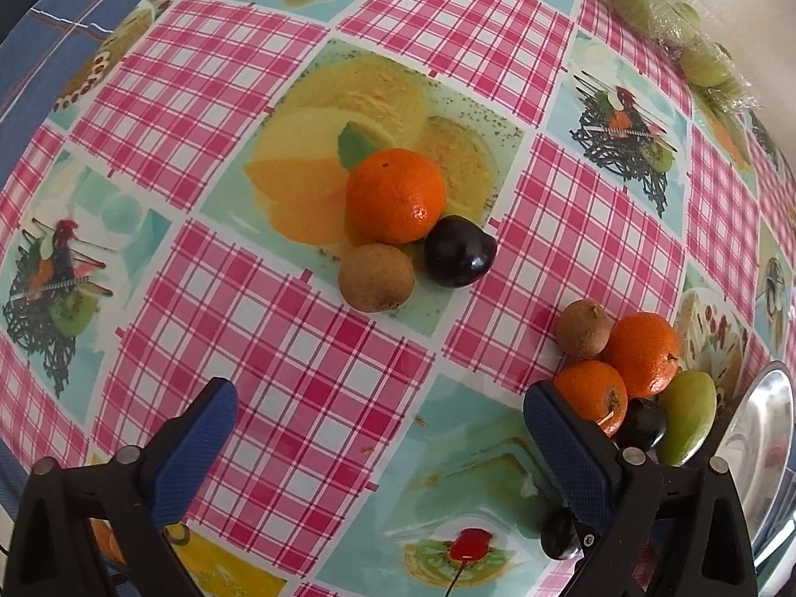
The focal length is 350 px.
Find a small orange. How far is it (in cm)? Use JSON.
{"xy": [396, 191], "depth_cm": 11.6}
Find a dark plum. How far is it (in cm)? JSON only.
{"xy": [459, 251], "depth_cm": 12.3}
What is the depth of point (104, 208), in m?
0.13
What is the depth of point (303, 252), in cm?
13.9
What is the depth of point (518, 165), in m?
0.15
